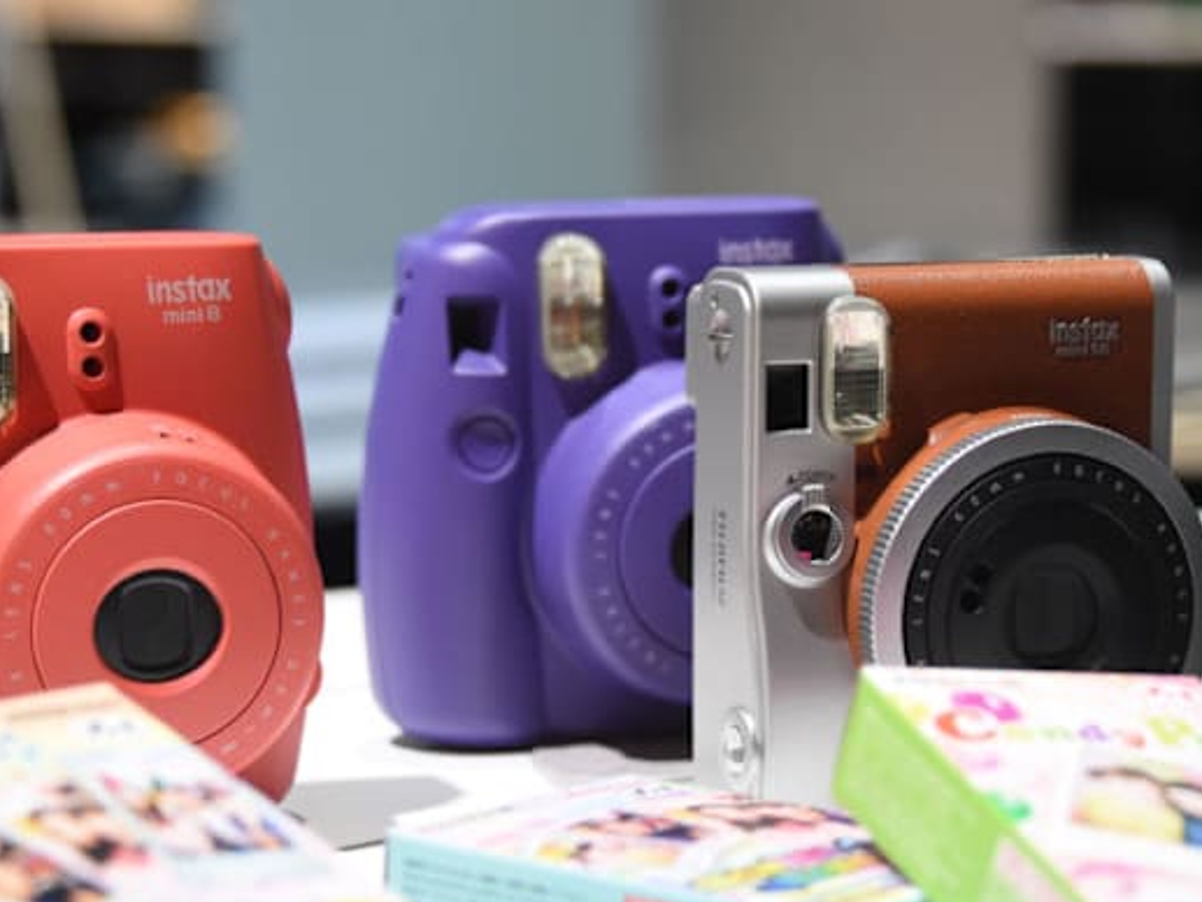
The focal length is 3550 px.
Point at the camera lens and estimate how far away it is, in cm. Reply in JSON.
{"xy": [1040, 556], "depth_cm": 69.0}
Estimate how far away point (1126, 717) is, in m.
0.618
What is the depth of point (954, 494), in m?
0.681
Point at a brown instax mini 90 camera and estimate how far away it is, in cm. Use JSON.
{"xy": [933, 480], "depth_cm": 68.2}
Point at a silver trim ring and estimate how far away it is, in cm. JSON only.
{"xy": [991, 459], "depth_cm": 68.3}
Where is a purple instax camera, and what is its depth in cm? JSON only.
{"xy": [545, 466], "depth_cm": 77.5}
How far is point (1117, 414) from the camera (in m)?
0.717
